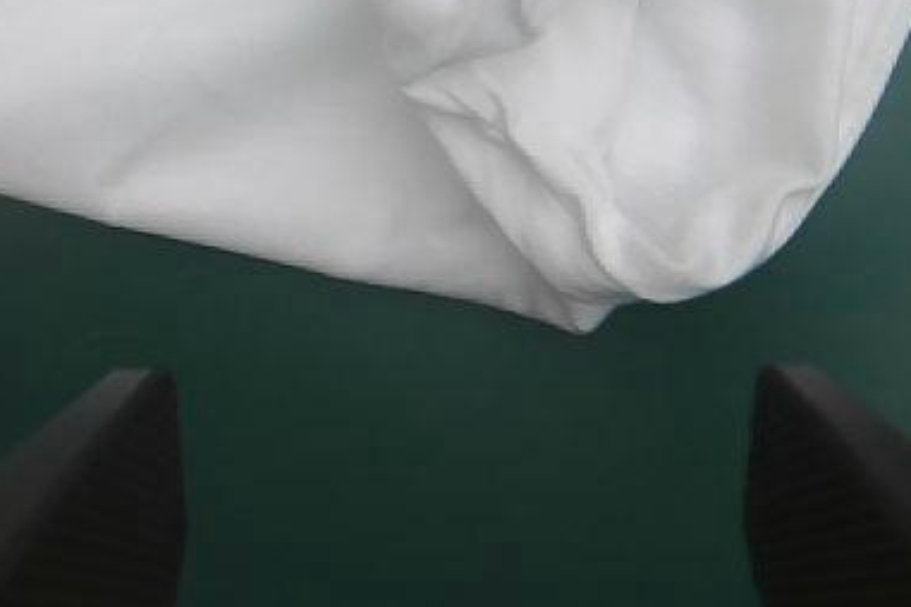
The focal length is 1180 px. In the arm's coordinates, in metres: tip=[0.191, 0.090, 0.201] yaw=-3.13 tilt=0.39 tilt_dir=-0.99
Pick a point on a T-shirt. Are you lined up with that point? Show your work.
T-shirt: at (613, 225)
Where the gripper would land: (564, 296)
Offset right in the image ≈ 0.009 m
Offset up in the image ≈ 0.014 m
Image right, in the arm's axes = (cos(yaw), sin(yaw)) = (cos(-3.13), sin(-3.13)) = (-1.000, -0.012)
Image up, in the arm's axes = (-sin(yaw), cos(yaw)) = (0.012, -1.000)
Move = offset right × image right + offset up × image up = 0.009 × (-1.000, -0.012) + 0.014 × (0.012, -1.000) = (-0.009, -0.014) m
Target = tip + move = (0.191, 0.090) + (-0.009, -0.014) = (0.182, 0.076) m
Length of the move = √((-0.009)² + (-0.014)²) = 0.017 m
Lined up (within 0.02 m)? 0.017 < 0.02, so yes
